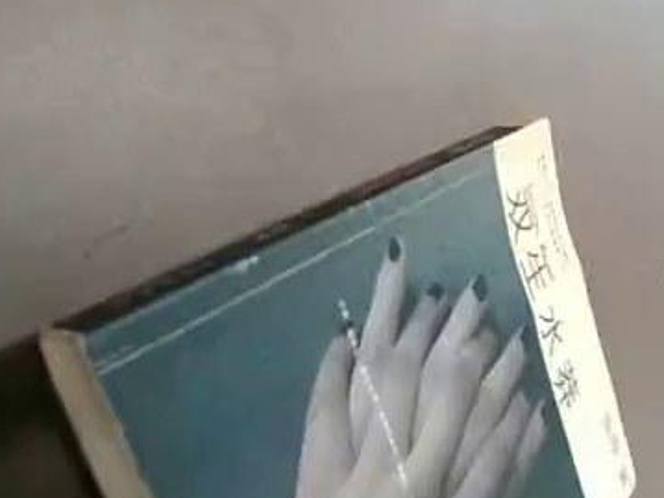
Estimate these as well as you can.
From the camera, how far is the point at column 565, row 36?
[a] 22.4 cm
[b] 32.9 cm
[c] 15.2 cm
Answer: [b] 32.9 cm
What's the depth to the point at column 520, row 193?
[a] 16.5 cm
[b] 25.4 cm
Answer: [b] 25.4 cm
Q: distance between the point at column 293, row 69 and the point at column 520, row 193?
[a] 4.3 cm
[b] 9.5 cm
Answer: [b] 9.5 cm
Of the point at column 293, row 69 and the point at column 559, row 50, which is a longer way from the camera?
[a] the point at column 293, row 69
[b] the point at column 559, row 50
Answer: [b] the point at column 559, row 50
